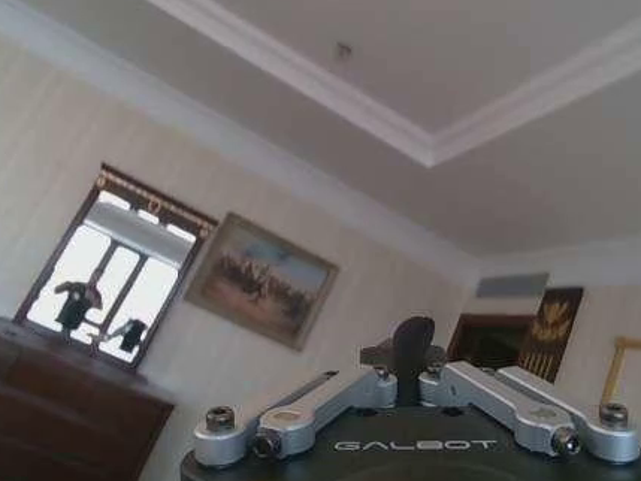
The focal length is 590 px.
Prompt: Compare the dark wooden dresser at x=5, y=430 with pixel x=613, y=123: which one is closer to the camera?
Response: Pixel x=613, y=123.

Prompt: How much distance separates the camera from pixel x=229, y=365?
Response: ~3.49 m.

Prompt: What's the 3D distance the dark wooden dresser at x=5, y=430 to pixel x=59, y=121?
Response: ~1.61 m.

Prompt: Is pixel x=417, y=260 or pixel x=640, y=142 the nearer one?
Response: Pixel x=640, y=142.

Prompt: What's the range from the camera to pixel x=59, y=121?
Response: ~3.33 m.

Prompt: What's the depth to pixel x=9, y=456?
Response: ~2.73 m.

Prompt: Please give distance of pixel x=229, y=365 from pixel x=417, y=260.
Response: ~1.38 m.

